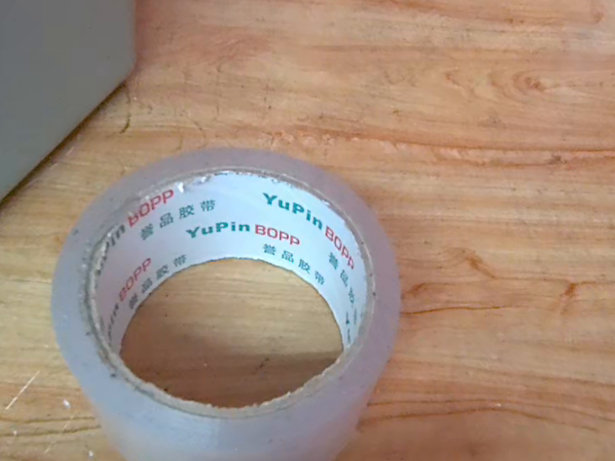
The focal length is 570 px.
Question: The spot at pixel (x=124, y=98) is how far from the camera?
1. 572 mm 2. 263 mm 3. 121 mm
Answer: 2

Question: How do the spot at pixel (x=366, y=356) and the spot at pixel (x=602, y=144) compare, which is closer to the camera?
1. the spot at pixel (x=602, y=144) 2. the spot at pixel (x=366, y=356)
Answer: 2

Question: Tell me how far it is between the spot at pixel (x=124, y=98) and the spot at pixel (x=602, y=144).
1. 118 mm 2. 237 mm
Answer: 2

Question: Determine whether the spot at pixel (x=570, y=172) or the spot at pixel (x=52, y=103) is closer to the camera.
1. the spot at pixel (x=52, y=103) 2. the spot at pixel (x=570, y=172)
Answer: 1

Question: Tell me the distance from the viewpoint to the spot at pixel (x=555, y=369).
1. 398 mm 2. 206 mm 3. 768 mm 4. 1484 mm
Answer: 2

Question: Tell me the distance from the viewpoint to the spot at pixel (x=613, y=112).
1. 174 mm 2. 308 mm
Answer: 2

